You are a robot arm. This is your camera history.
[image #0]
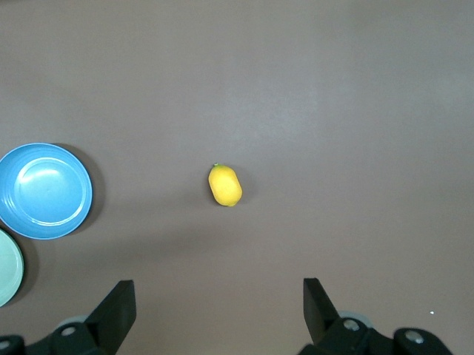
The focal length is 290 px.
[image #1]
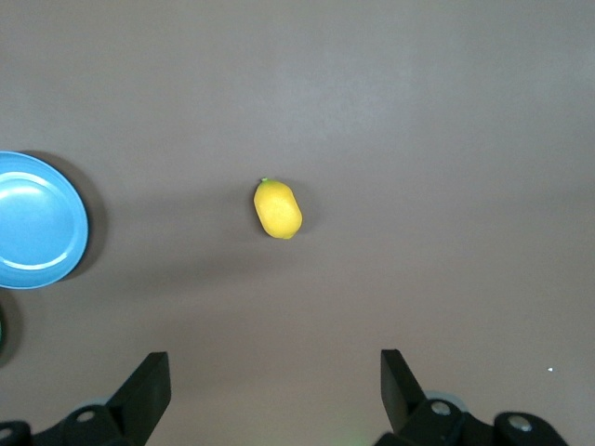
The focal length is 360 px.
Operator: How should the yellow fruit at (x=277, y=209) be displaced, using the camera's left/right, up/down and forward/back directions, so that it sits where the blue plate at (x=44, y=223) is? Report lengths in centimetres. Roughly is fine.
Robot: left by 34 / down by 2 / forward by 3
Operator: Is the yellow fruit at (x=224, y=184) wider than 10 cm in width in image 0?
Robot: No.
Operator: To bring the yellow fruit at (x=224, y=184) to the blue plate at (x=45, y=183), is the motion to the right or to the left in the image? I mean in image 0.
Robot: left
